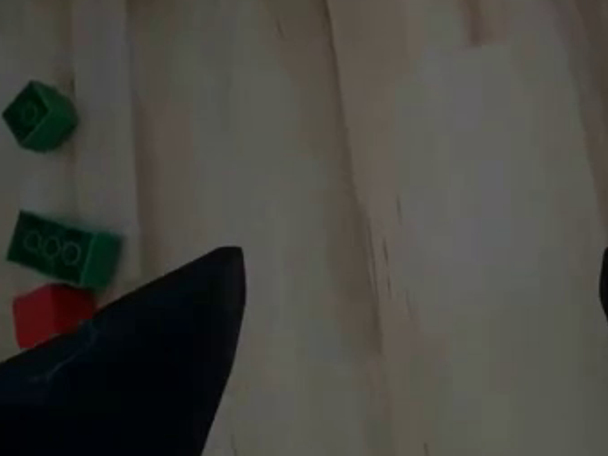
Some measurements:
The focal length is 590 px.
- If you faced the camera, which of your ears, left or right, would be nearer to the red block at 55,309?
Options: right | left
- right
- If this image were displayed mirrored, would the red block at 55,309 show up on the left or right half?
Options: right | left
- right
